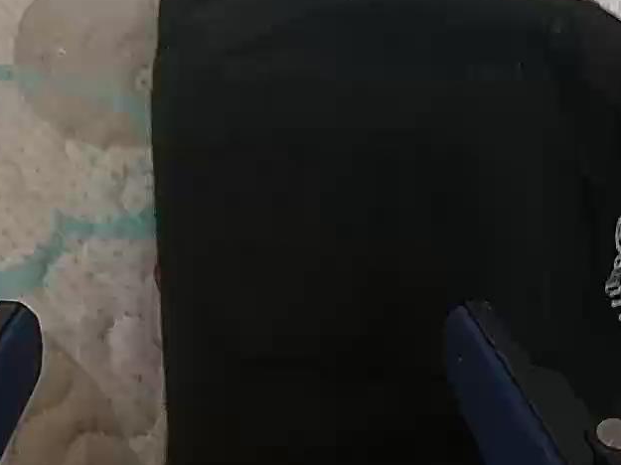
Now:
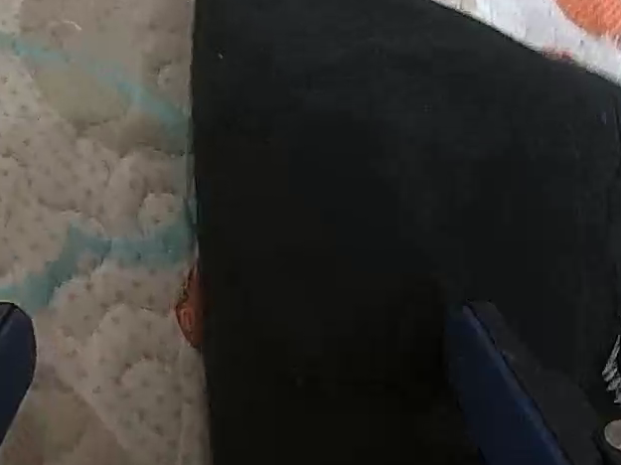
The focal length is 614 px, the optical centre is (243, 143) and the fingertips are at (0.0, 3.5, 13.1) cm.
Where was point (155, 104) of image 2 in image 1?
[133, 102]
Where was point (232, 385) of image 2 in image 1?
[187, 355]
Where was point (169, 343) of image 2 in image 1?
[147, 301]
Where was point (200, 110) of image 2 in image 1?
[156, 104]
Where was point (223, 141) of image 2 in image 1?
[175, 128]
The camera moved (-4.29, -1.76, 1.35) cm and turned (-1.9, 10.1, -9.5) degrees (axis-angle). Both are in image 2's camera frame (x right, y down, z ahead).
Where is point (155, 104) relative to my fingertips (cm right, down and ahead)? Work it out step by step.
Match in image 1: (133, 102)
Lens distortion: small
Corrected for the turn = (133, 102) rotated by (1.9, -10.1, 9.5) degrees = (27, 51)
Parallax in x = 27 - 155 = -128 px
Pixels from centre = 27 - 243 = -216 px
Depth = (focal length · move right - pixels from centre · move ahead) / parallax = (614 · (-4.29) - (-216) · 1.35) / (-128) = (-2634.06 - (-291.6)) / (-128) = -2342.46 / (-128) = 18.3 cm
Right of the camera = (x - centre x) · depth / focal length = (155 - 243) · 18.3 / 614 = -2.6 cm
Down from the camera = (y - centre y) · depth / focal length = (104 - 143) · 18.3 / 614 = -1.2 cm
Offset = (right, down, depth) - fingertips = (-2.6, -1.2, 18.3) - (0.0, 3.5, 13.1) = (-2.6, -4.7, 5.2) cm
Between the fingers? no
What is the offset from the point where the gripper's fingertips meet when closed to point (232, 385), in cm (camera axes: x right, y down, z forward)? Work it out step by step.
Match in image 1: (187, 355)
Lens distortion: noticeable, but triangulation still works here
Corrected for the turn = (187, 355) rotated by (1.9, -10.1, 9.5) degrees = (43, 318)
Parallax in x = 43 - 232 = -189 px
Pixels from centre = 43 - 243 = -200 px
Depth = (focal length · move right - pixels from centre · move ahead) / parallax = (614 · (-4.29) - (-200) · 1.35) / (-189) = (-2634.06 - (-270)) / (-189) = -2364.06 / (-189) = 12.5 cm
Right of the camera ≈ -0.2 cm
Down from the camera ≈ 5.2 cm
Offset = (right, down, depth) - fingertips = (-0.2, 5.2, 12.5) - (0.0, 3.5, 13.1) = (-0.2, 1.7, -0.6) cm
Between the fingers? maybe
